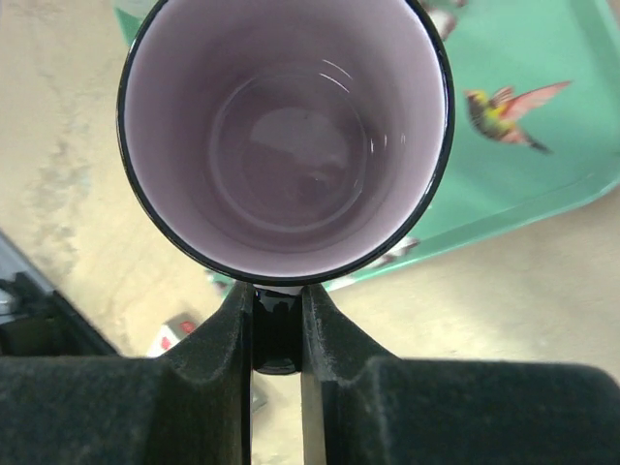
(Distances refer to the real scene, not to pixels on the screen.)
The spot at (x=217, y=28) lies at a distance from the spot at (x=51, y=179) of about 45 cm.
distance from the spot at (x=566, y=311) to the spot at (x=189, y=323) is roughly 30 cm
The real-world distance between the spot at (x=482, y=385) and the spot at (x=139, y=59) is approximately 11 cm.
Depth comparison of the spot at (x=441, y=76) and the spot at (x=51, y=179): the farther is the spot at (x=51, y=179).
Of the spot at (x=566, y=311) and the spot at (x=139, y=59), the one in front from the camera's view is the spot at (x=139, y=59).
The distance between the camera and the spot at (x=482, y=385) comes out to 3 cm.
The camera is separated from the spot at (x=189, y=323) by 39 cm.
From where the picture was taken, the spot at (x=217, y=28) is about 12 cm away.
